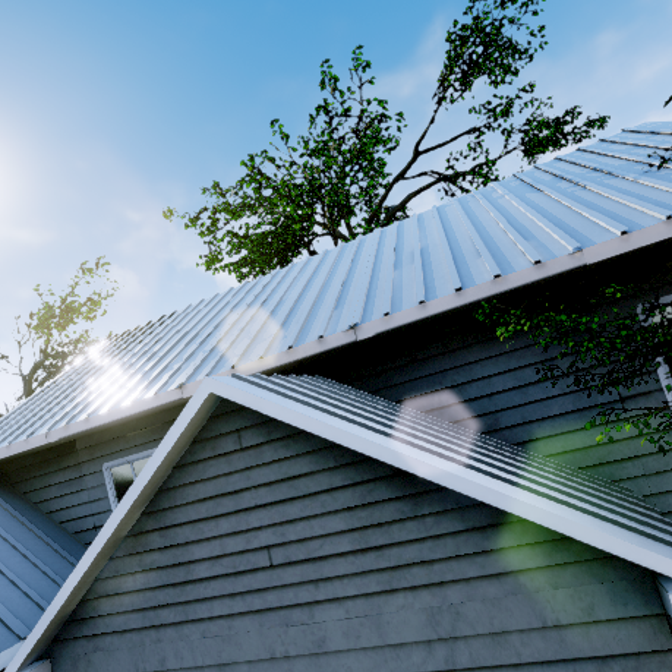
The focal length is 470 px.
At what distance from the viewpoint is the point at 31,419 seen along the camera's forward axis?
31.3 ft

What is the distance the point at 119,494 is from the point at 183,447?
5.04m

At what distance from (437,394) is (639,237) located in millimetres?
3091

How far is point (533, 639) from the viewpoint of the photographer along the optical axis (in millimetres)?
3458

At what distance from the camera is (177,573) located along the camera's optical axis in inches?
177

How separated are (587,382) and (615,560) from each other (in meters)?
2.82

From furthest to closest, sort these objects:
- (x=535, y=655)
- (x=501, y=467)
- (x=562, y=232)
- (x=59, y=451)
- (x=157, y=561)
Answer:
(x=59, y=451)
(x=562, y=232)
(x=157, y=561)
(x=501, y=467)
(x=535, y=655)

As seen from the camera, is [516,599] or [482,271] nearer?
[516,599]

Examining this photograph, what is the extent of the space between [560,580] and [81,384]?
1031 centimetres

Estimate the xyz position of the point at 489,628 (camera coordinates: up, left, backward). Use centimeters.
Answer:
(-234, -122, -355)

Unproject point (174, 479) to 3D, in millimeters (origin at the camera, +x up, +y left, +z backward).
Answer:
(-1454, 1629, -4585)

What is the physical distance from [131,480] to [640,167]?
33.6ft

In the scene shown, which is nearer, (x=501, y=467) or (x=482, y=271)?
(x=501, y=467)

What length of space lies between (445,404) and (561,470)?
71.6 inches

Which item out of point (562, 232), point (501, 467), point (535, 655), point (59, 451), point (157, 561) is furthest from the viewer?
point (59, 451)

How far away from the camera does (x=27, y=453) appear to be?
346 inches

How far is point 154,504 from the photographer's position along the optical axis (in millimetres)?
4634

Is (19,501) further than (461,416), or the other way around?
(19,501)

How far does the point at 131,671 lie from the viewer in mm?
4522

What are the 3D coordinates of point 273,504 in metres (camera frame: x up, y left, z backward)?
(-1.58, 0.59, -4.25)

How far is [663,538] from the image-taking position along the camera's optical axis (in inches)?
134

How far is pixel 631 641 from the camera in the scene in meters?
3.26

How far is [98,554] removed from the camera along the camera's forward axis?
447cm
